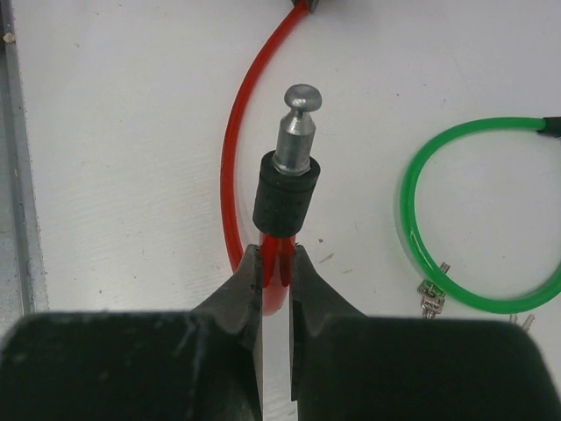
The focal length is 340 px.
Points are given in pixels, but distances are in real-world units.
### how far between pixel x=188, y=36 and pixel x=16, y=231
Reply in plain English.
Straight line: 24.4 cm.

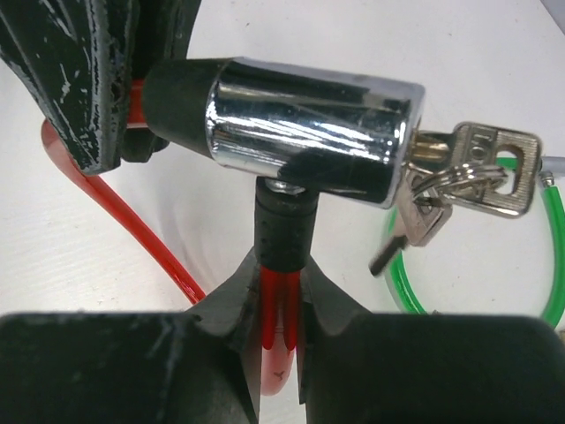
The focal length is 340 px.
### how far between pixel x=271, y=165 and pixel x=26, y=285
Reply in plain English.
Straight line: 28.4 cm.

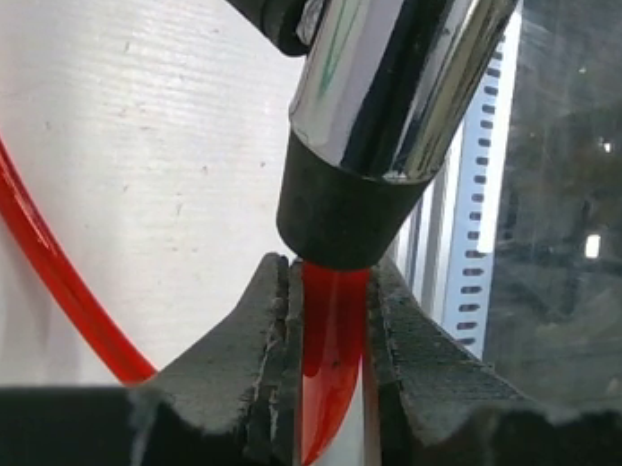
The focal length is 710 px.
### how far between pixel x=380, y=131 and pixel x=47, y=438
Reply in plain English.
Straight line: 6.9 cm.

